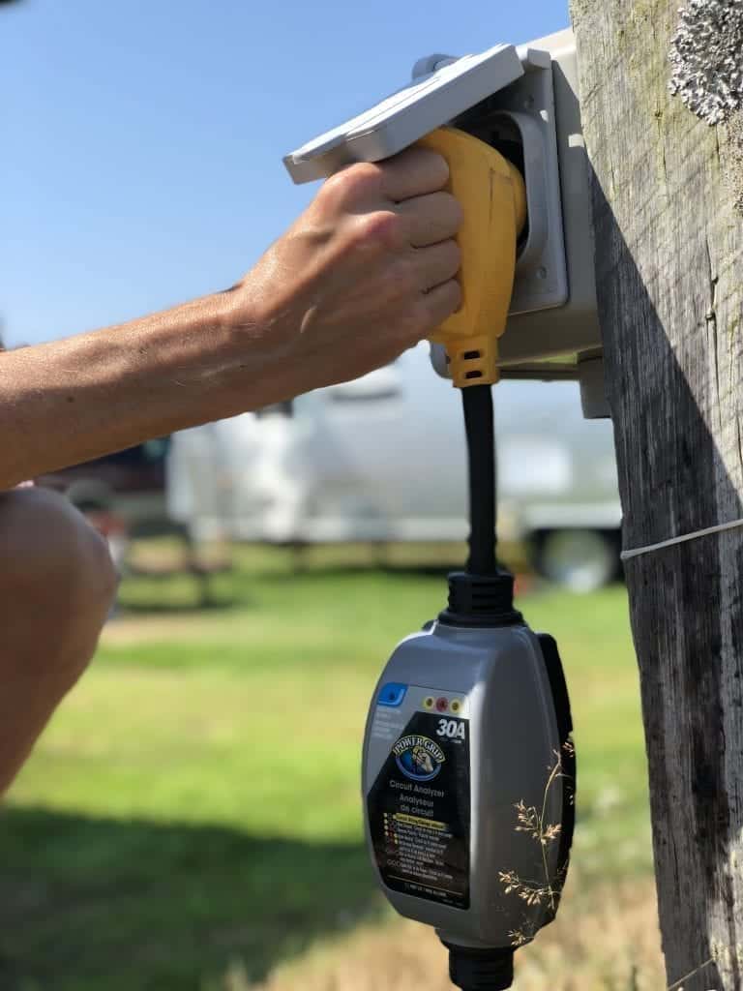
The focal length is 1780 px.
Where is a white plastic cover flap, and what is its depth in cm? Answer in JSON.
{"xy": [408, 114], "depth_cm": 72.7}
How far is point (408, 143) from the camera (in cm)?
72.9
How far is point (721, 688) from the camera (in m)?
0.714
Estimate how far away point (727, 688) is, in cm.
71.2
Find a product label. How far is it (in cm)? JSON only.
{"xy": [424, 806], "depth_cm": 75.1}
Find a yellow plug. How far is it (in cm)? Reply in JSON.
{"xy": [480, 252], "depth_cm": 74.9}
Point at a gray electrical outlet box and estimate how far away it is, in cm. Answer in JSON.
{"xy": [551, 178], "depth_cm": 77.9}
